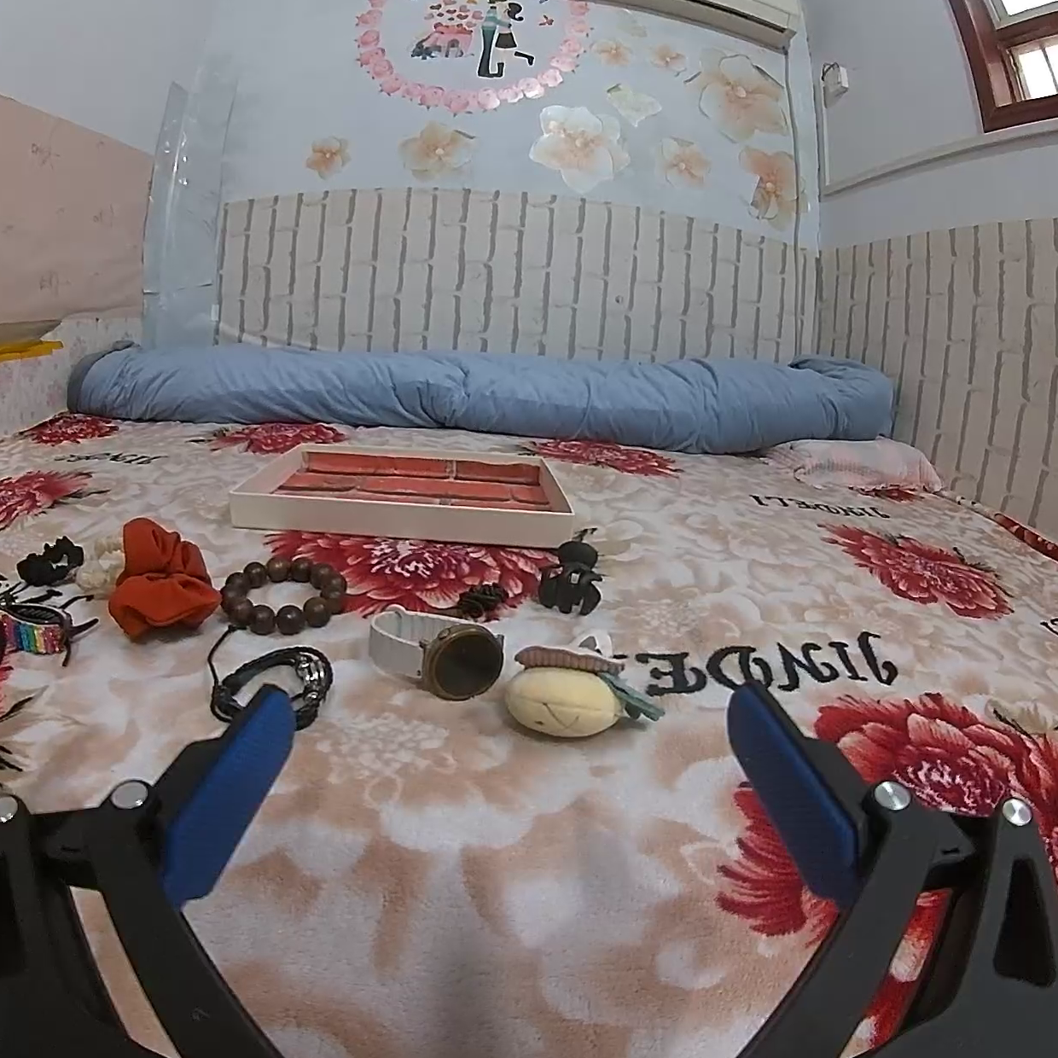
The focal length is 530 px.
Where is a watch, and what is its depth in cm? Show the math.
Location: (452, 657)
Edge pixels: (369, 641), (502, 669)
Apparent size = √((502 - 369)² + (669 - 641)²) = 136 px
Real size ≈ 7.6 cm
Distance from the camera = focal length × real size / apparent size = 530 × 7.6 / 136 = 29.6 cm
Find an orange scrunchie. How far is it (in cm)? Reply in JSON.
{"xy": [163, 588], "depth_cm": 26.6}
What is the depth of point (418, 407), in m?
1.01
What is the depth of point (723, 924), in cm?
13.2
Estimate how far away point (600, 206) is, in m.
1.26
